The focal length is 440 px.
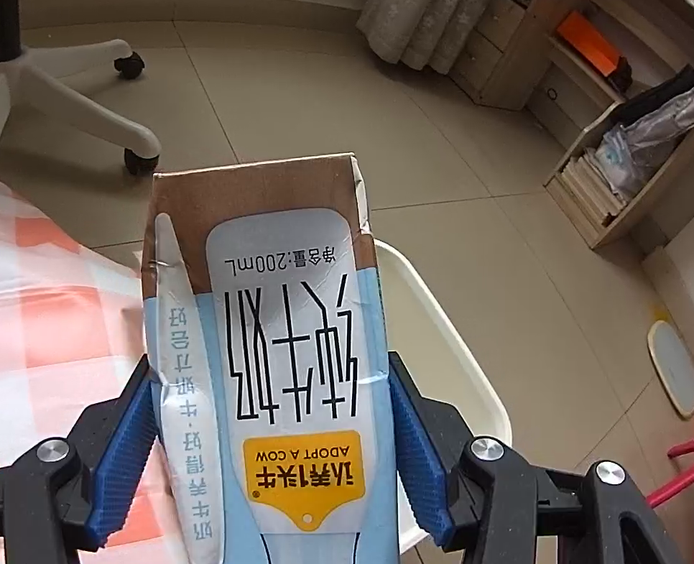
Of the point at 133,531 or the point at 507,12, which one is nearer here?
the point at 133,531

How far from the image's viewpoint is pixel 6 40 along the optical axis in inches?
17.33

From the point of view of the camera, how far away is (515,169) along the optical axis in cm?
117.3

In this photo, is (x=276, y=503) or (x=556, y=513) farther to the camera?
(x=276, y=503)

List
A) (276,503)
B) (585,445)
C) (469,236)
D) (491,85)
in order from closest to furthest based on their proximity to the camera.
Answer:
(276,503)
(585,445)
(469,236)
(491,85)

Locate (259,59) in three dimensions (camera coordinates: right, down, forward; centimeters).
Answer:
(-20.5, -56.0, 99.9)

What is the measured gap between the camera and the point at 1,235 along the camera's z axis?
0.837 ft

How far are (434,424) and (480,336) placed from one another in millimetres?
706

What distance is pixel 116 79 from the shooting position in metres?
0.76

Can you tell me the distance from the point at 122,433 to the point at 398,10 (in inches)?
49.03

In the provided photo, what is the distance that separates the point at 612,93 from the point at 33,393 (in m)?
1.45

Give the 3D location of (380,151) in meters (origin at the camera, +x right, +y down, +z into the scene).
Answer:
(0.079, -0.284, 0.948)

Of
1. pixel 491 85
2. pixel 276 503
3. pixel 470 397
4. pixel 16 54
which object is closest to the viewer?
pixel 276 503

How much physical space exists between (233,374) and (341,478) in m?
0.03

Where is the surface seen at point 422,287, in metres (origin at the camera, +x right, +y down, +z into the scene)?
(0.062, 0.005, 0.364)

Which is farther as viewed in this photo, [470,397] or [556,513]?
[470,397]

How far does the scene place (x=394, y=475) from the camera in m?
0.09

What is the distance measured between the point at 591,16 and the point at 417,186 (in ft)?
3.37

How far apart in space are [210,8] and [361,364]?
1.26 m

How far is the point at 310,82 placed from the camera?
1.01 meters

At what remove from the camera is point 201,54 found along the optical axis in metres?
0.93

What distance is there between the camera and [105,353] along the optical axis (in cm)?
23.8

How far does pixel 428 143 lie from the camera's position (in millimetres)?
1056
